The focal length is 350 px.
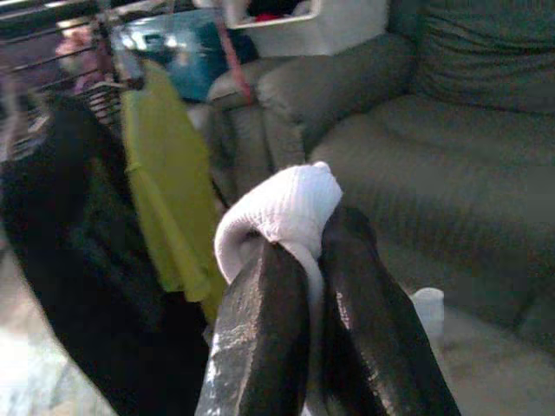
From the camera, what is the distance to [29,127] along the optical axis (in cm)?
43.1

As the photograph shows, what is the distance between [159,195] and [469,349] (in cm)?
81.9

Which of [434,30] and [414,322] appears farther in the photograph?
[434,30]

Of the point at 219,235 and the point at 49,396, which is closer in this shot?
the point at 219,235

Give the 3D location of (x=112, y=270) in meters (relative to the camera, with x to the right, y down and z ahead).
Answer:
(-0.243, 0.086, 0.503)

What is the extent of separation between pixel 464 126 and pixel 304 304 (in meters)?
0.969

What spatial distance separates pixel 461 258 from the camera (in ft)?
2.333

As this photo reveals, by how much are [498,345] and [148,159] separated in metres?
0.897

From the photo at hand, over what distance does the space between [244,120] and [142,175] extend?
0.652 m

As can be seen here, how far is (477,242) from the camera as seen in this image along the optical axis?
662 mm

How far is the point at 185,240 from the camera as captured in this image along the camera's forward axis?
18.54 inches

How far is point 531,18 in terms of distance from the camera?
86.8 cm

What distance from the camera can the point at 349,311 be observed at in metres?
0.061

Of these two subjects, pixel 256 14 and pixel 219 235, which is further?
pixel 256 14

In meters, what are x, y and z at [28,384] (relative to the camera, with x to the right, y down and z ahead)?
(-0.701, 0.479, 0.970)

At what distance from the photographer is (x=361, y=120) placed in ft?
2.989

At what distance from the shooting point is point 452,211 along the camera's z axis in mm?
669
